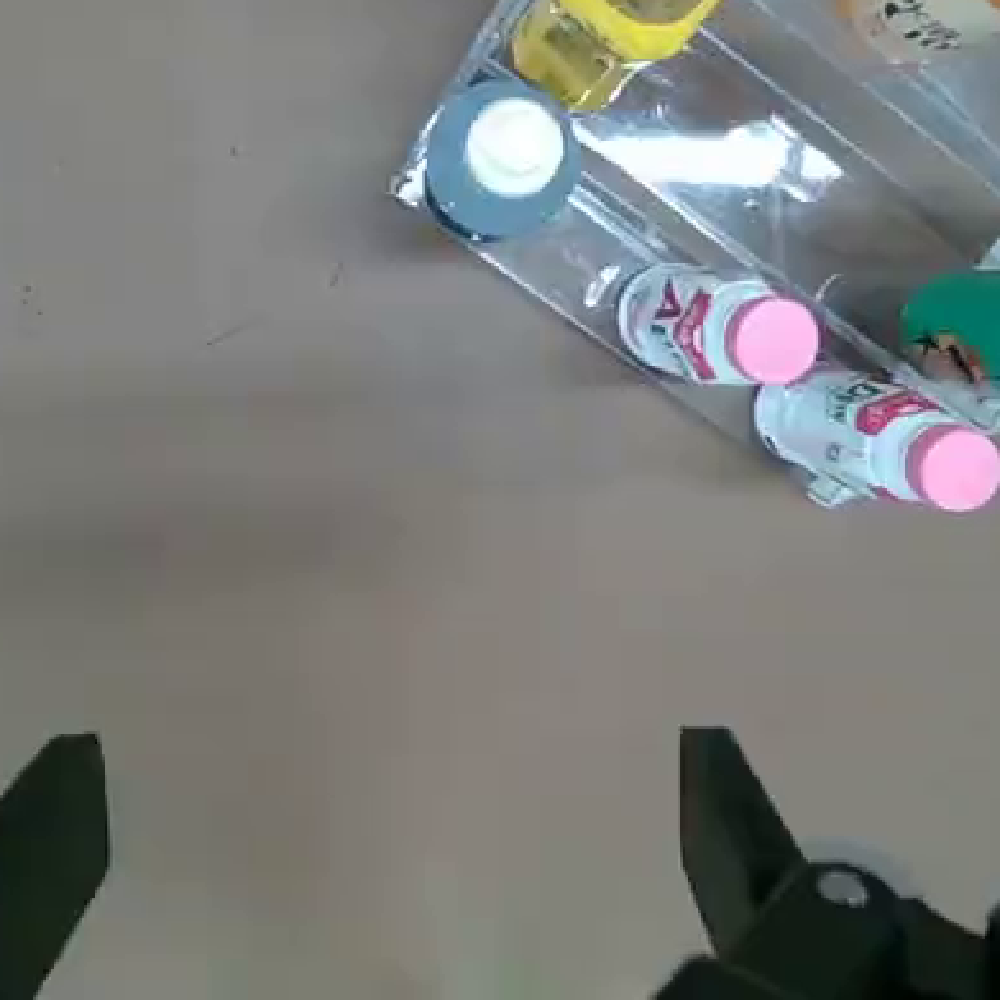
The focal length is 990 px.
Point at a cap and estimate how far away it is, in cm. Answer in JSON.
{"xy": [955, 464], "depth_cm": 45.6}
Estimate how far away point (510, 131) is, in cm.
40.6
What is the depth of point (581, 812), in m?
0.688
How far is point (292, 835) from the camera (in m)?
0.678
